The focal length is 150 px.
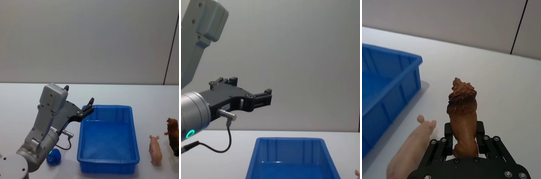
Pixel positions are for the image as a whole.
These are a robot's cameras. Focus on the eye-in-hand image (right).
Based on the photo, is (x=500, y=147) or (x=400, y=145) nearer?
(x=500, y=147)

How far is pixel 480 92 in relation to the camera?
12.77 inches

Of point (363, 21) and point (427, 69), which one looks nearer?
point (427, 69)

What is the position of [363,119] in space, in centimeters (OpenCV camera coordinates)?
(-10.8, 3.7, 18.6)

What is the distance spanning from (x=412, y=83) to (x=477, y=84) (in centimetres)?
14.5

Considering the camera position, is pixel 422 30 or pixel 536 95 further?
pixel 422 30

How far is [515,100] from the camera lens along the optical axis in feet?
1.007

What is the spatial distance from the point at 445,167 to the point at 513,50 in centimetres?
45.2

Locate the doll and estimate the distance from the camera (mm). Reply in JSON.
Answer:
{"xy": [462, 108], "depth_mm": 153}

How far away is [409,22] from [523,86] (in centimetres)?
43.5

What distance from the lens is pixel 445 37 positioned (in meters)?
0.518

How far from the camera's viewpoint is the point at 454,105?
15.5 cm

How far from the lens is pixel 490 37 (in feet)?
1.527

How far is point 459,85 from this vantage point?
0.159 meters

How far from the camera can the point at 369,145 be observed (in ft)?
0.711

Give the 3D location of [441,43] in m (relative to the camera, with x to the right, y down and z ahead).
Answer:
(-0.034, -0.155, 0.497)

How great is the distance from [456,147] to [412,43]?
0.426 metres

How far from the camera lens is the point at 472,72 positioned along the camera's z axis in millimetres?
379
